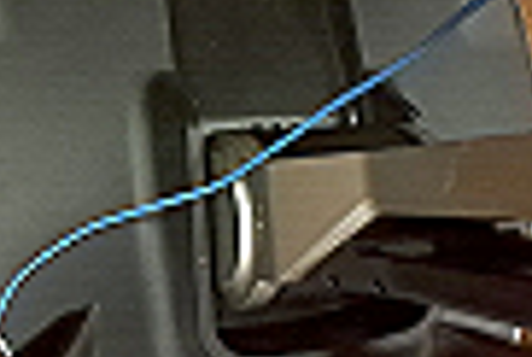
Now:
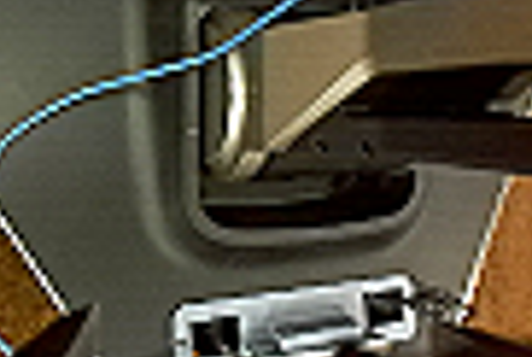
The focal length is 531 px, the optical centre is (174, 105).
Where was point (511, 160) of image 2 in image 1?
moved
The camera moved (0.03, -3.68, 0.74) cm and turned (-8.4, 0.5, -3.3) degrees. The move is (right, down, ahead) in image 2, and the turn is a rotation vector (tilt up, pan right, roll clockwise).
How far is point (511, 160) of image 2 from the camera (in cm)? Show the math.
In image 1: it moved, so can't triangulate
Depth by eye ≈ 20.1 cm
